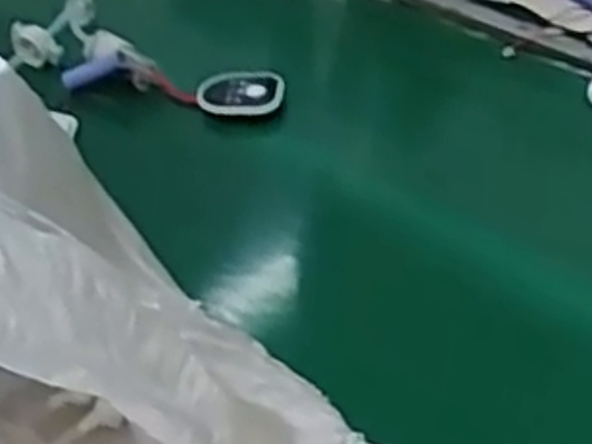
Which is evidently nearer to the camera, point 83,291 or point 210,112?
point 83,291

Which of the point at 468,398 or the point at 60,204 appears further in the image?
the point at 468,398

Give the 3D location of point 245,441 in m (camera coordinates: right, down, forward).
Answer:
(-0.019, 0.081, 0.440)

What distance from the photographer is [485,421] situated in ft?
1.915

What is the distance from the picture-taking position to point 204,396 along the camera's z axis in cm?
42.1

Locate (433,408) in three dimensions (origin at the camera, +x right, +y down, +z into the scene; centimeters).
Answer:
(6.7, 9.0, 57.7)

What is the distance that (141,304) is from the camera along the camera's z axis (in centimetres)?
41.5

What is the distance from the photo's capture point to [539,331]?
61.2 cm

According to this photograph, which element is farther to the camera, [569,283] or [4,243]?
[569,283]

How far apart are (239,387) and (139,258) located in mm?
149

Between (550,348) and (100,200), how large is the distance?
0.781 feet

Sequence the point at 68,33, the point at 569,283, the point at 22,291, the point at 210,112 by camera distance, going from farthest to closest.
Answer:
the point at 68,33
the point at 210,112
the point at 569,283
the point at 22,291

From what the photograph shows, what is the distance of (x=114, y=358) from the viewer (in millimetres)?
377

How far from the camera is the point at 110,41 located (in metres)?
0.906

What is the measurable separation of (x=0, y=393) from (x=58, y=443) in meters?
0.040

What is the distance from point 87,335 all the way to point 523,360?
0.295m

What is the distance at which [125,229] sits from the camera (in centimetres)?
57.5

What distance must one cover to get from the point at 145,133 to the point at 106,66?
7.2cm

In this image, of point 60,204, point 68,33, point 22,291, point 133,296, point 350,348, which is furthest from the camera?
point 68,33

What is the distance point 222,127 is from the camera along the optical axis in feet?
2.777

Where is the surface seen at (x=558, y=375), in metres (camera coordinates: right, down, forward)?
(0.133, 0.078, 0.603)

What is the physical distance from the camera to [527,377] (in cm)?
59.8

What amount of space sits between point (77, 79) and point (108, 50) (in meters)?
0.032
